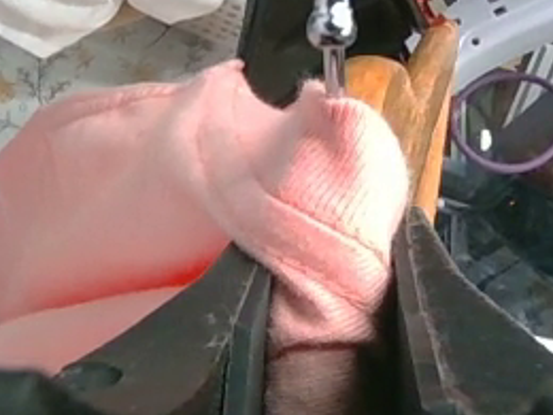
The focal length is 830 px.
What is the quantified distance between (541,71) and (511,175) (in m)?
0.154

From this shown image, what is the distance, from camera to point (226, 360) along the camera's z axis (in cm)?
8.9

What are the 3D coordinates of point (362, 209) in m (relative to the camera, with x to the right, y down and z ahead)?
(0.012, 0.000, 0.113)

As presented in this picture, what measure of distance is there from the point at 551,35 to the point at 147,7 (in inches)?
10.69

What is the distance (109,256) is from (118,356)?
0.072m

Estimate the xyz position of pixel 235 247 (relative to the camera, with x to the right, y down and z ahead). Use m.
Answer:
(-0.006, 0.005, 0.119)

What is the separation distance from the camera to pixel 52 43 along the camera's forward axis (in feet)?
1.796

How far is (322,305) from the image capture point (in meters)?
0.111

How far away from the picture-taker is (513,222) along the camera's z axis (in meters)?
0.723

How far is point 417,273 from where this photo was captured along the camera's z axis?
0.355ft

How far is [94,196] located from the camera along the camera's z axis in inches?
6.34

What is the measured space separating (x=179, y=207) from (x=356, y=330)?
37 millimetres

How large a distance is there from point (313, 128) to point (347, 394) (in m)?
0.036

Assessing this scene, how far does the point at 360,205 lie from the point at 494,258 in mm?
610

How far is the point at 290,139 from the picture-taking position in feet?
0.389

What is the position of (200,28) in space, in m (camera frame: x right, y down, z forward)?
(-0.060, -0.144, 0.660)

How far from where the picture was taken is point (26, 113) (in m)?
0.594

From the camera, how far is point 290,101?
343 millimetres
